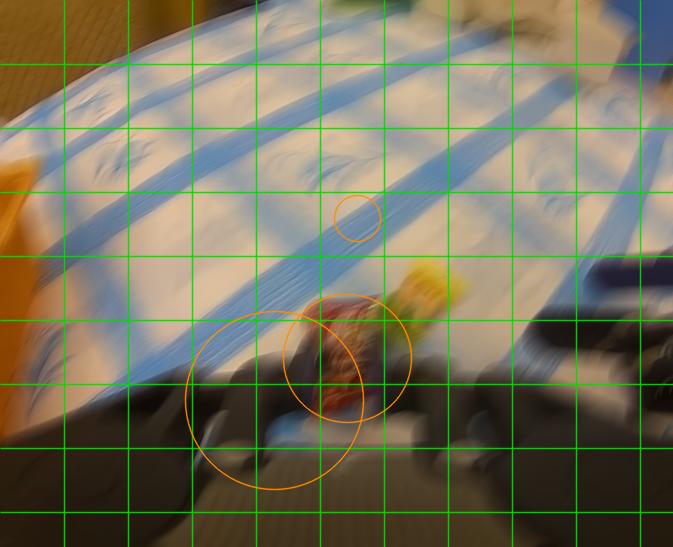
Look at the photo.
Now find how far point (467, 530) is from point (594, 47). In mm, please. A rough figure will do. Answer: As the crow flies, point (594, 47) to point (467, 530) is 443 millimeters.
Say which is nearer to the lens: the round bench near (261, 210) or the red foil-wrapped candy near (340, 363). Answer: Comparing the round bench near (261, 210) and the red foil-wrapped candy near (340, 363), the smaller distance from the camera belongs to the red foil-wrapped candy.
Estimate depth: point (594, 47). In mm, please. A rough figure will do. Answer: The depth of point (594, 47) is 291 millimeters.
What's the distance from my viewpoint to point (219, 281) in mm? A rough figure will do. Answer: From the lens, point (219, 281) is about 209 millimeters away.
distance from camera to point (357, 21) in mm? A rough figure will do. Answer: In camera coordinates, point (357, 21) has a depth of 402 millimeters.
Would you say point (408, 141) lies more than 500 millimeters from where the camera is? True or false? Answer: false
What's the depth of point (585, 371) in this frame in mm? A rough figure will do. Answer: From the viewpoint of this photo, point (585, 371) is 179 millimeters away.
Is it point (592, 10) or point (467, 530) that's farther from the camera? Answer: Of point (592, 10) and point (467, 530), the more distant from the viewpoint is point (592, 10).
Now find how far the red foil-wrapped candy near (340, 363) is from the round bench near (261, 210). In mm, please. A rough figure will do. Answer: The distance separating the round bench near (261, 210) and the red foil-wrapped candy near (340, 363) is roughly 121 millimeters.
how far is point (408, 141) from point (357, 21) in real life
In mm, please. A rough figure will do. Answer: In the real scene, point (357, 21) and point (408, 141) are separated by 245 millimeters, point to point.
